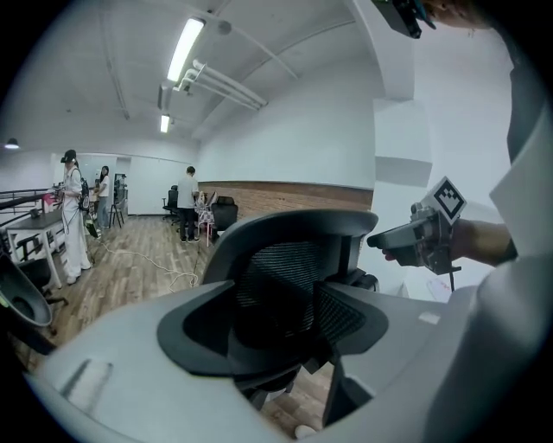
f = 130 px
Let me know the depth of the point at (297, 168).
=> Around 60.5 in
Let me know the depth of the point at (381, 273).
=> Around 34.8 in
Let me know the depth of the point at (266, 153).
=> Around 74.8 in
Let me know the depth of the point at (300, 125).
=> Around 58.0 in
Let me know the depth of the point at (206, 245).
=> Around 106.8 in
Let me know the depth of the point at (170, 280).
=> Around 55.1 in
